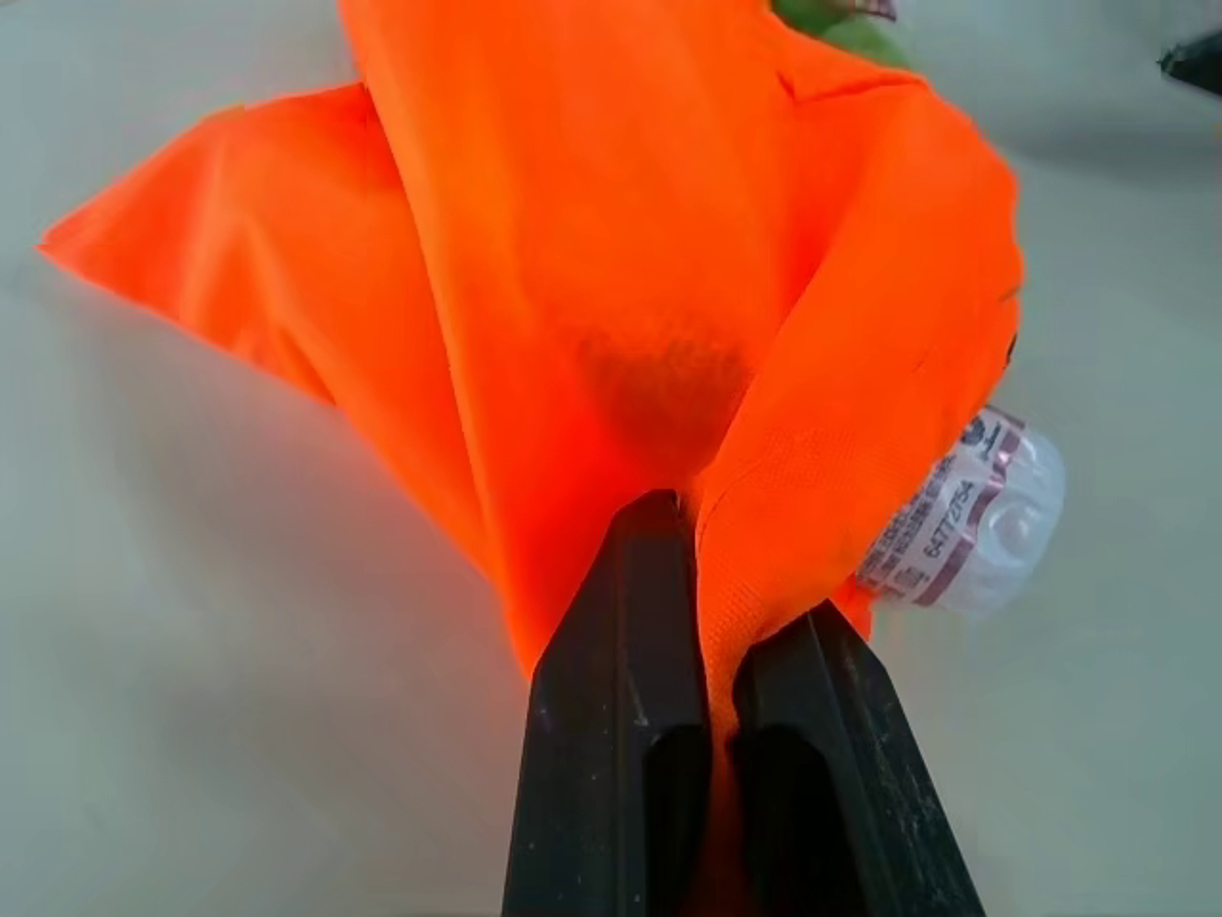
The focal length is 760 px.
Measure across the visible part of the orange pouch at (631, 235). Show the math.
Physical size ~ 10.6 cm
Edges: (407, 491), (806, 36)
Size in pixels = sqrt((806 - 407)**2 + (491 - 36)**2) = 605 px
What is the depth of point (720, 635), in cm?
6.3
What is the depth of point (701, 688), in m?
0.061
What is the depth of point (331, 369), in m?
0.117
